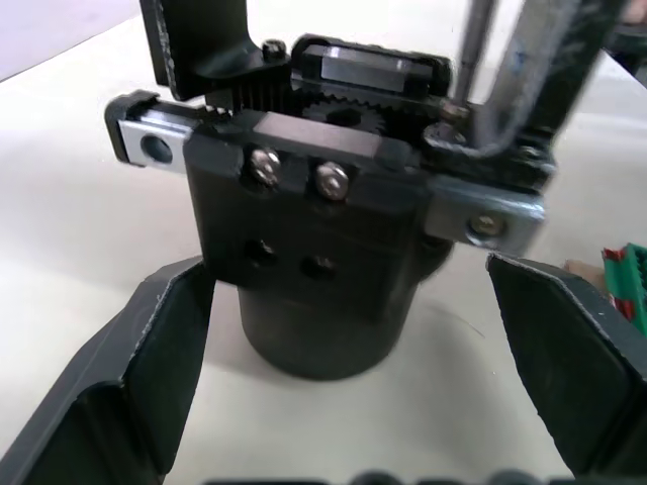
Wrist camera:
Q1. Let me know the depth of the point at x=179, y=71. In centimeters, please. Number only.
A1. 7.0

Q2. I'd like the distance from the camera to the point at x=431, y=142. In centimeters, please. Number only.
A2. 6.3

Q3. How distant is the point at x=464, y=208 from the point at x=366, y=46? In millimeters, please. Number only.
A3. 48

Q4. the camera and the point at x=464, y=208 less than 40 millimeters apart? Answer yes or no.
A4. No.

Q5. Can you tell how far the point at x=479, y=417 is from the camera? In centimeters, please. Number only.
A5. 9.3

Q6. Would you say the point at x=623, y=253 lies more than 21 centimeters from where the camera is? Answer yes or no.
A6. No.

